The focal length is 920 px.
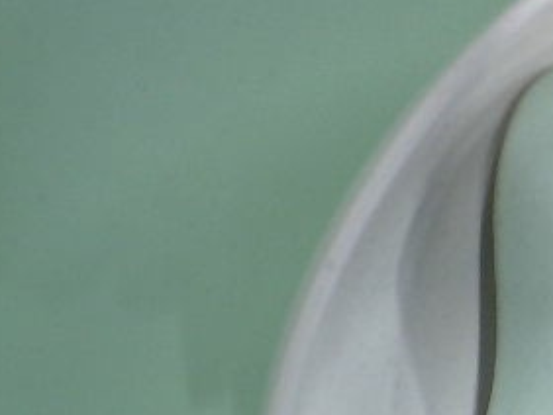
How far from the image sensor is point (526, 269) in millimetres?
171

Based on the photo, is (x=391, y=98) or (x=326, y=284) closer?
(x=326, y=284)

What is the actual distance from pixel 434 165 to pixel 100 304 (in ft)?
0.213

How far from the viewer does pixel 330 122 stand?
177mm

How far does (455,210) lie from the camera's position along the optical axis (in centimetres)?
17.5

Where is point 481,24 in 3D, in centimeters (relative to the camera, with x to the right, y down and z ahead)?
(4.0, -3.6, 18.8)

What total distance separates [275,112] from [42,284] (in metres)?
0.053

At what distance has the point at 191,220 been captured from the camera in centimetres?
16.7

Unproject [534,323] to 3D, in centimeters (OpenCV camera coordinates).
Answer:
(4.7, 2.2, 17.2)

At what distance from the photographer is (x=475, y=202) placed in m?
0.175

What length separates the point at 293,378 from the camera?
0.521 ft

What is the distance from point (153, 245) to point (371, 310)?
42 mm

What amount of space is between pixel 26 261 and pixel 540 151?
9.2 centimetres

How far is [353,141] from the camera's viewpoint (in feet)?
0.585

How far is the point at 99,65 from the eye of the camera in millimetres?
155

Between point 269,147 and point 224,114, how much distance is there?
0.037ft

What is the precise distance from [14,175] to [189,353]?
0.154ft

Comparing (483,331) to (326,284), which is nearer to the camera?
(326,284)

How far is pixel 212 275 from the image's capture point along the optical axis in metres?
0.171

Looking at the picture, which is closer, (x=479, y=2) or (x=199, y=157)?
(x=199, y=157)

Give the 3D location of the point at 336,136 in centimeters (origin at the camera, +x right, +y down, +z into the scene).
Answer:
(1.1, -1.3, 17.7)
